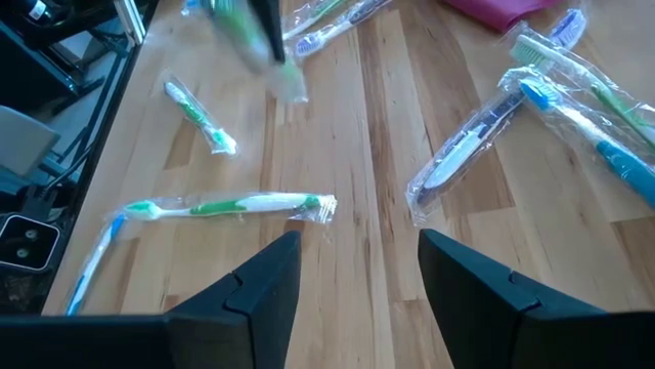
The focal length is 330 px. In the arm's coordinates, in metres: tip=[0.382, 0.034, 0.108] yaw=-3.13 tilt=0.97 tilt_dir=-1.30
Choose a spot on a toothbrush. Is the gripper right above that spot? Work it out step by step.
Toothbrush: at (632, 170)
Where the gripper would land: (417, 309)
Gap right in the picture ~ 0.132 m
Gap up in the picture ~ 0.064 m
Picture right, in the arm's axes = (cos(yaw), sin(yaw)) = (cos(-3.13), sin(-3.13)) = (-1.000, -0.012)
Picture up, in the arm's axes = (-sin(yaw), cos(yaw)) = (0.012, -1.000)
Move = gap right * picture right + gap up * picture up = 0.132 * (-1.000, -0.012) + 0.064 * (0.012, -1.000) = (-0.131, -0.066) m
Goal = tip + move = (0.382, 0.034) + (-0.131, -0.066) = (0.251, -0.032) m
Length of the move = sqrt((-0.131)**2 + (-0.066)**2) = 0.147 m
Lined up (within 0.02 m)? 0.147 >= 0.02, so no
